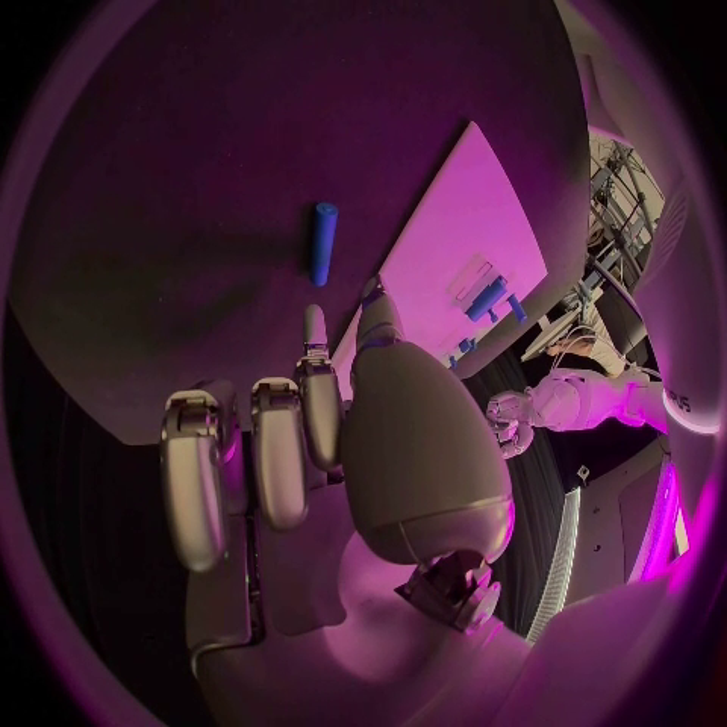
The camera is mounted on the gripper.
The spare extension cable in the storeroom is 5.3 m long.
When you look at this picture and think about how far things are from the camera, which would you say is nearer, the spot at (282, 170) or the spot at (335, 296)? the spot at (282, 170)
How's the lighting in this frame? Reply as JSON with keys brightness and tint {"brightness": "dim", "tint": "magenta"}
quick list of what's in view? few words Robot hand, dark table, flat panel, blue parts, second robot hand
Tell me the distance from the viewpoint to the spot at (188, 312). 13.0 centimetres
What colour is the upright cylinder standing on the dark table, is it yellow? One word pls Blue
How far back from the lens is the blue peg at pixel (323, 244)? 12.4 centimetres
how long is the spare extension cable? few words 5.3 m long
